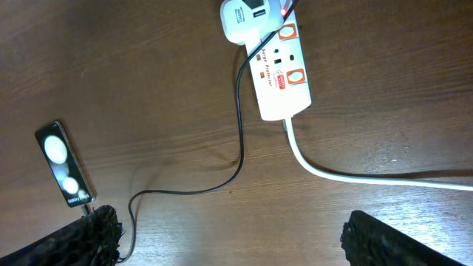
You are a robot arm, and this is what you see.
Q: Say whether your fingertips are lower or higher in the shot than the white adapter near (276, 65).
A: Lower.
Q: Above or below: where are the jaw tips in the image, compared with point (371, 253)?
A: Above.
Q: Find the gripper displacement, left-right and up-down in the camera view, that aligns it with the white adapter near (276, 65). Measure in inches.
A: Right: 2.0 inches and up: 0.9 inches.
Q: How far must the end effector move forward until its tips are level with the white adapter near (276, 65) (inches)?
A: 9.2 inches.
